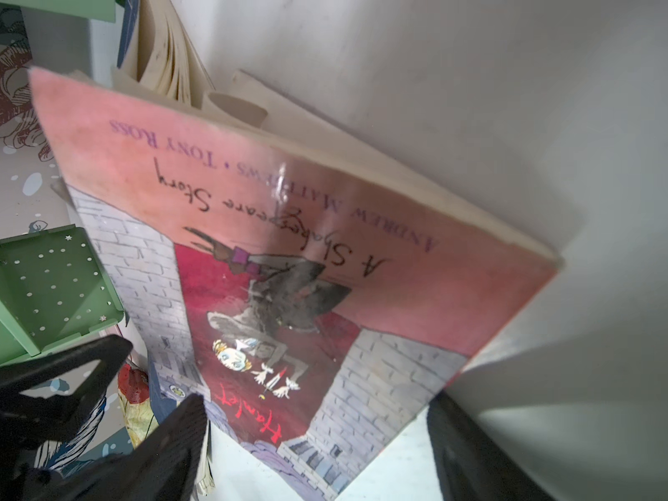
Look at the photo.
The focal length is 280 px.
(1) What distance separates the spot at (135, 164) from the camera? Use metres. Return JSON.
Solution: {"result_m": 0.072}
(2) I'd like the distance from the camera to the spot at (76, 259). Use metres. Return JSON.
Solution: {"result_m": 0.487}
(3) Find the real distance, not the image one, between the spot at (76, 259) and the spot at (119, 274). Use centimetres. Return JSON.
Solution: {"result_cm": 53.9}
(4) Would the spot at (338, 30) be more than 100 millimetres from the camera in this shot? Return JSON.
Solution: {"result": false}
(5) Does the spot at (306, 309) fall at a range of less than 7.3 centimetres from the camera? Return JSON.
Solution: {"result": false}
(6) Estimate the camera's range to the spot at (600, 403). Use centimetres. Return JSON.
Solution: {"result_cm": 6.7}
